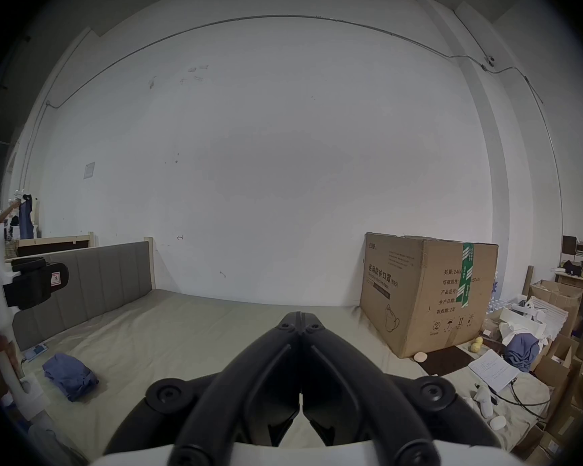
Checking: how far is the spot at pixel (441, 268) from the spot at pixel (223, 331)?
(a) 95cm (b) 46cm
(a)
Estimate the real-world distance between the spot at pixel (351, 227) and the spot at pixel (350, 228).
1cm
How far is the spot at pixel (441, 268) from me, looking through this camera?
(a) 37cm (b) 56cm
(b)
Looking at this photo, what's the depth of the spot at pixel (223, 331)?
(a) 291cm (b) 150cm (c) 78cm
(c)
